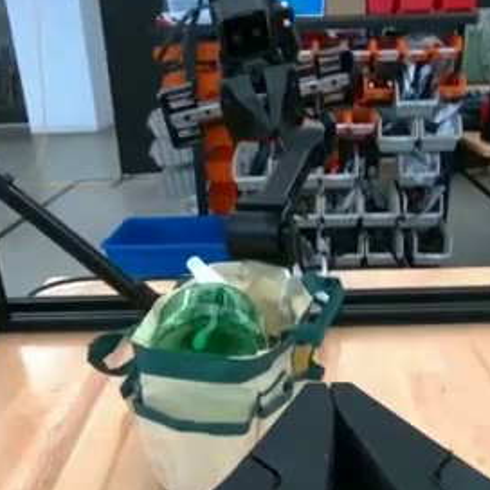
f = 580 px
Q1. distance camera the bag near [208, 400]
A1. About 40 cm

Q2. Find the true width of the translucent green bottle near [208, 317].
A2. About 8 cm

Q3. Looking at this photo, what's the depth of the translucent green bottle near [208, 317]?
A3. About 43 cm

